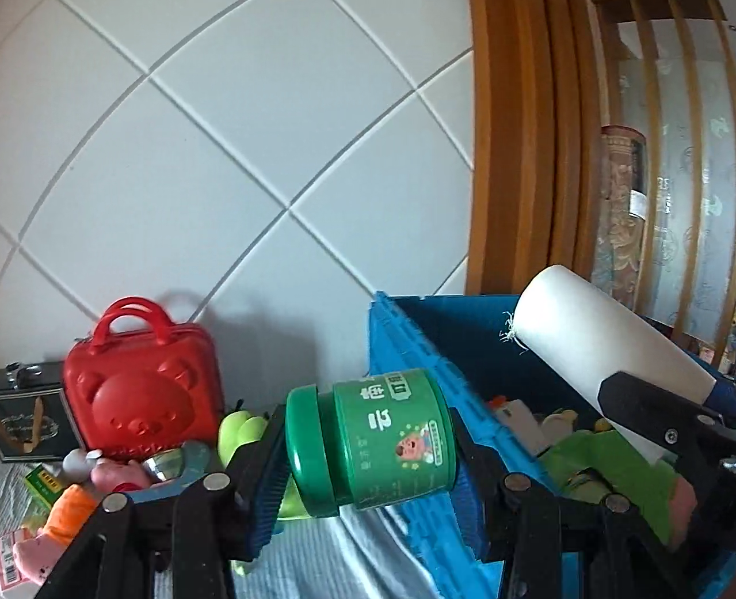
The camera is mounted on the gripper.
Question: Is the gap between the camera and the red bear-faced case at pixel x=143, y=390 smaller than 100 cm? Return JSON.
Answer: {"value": true}

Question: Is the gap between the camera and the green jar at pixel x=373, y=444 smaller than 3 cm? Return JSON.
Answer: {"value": false}

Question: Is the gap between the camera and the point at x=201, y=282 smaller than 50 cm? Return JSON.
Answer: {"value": false}

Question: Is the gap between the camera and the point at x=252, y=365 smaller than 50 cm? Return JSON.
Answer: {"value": false}

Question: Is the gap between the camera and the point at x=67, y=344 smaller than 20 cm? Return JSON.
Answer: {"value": false}

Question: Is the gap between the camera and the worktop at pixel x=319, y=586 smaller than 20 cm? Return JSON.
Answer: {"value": false}

